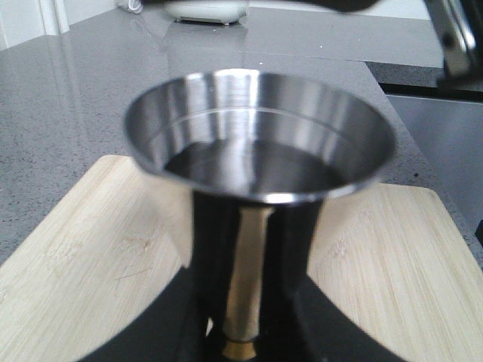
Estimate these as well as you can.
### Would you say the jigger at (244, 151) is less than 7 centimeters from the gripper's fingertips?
yes

